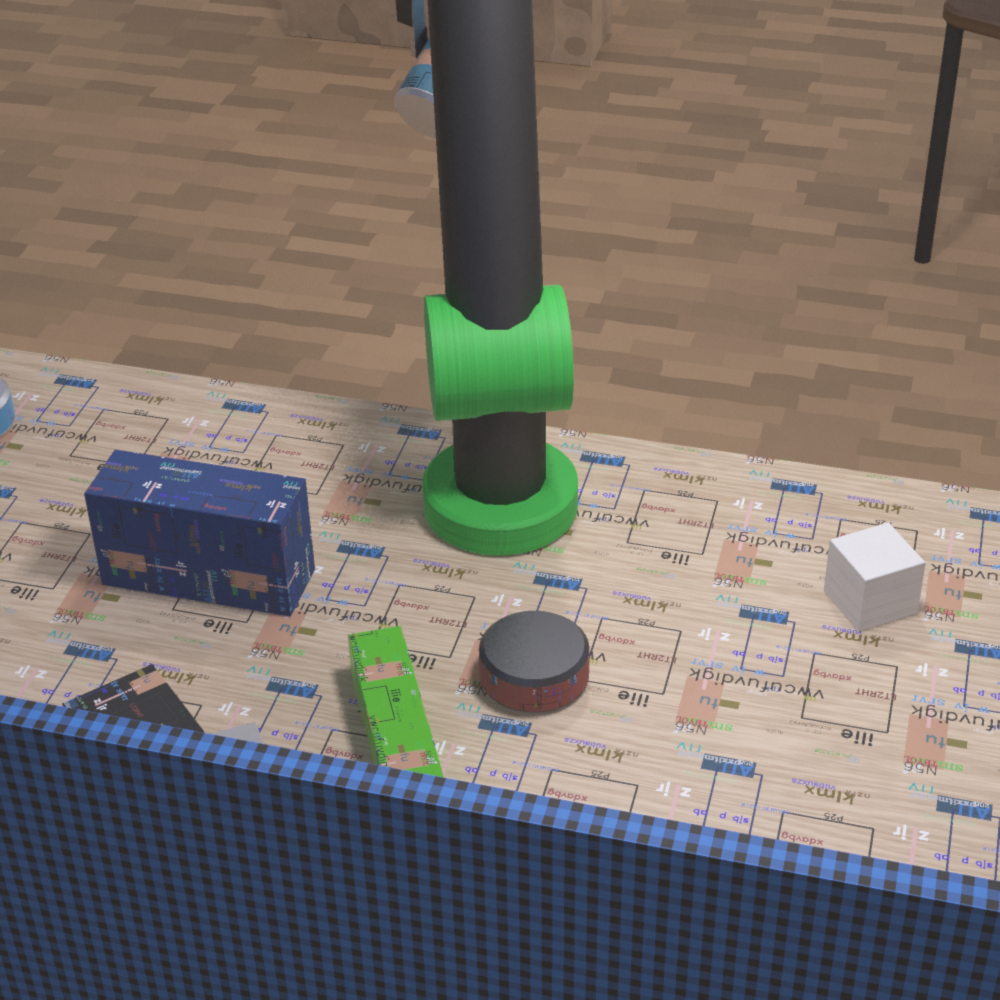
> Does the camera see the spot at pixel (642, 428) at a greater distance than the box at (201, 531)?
Yes.
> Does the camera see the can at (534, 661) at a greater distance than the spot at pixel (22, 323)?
No.
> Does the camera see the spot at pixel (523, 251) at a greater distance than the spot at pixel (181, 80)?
No.
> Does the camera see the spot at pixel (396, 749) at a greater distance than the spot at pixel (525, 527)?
No.
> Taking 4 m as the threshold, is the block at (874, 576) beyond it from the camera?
No.
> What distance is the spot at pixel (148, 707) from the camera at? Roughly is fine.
1.4 m.
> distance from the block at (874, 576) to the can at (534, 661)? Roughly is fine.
0.3 m.
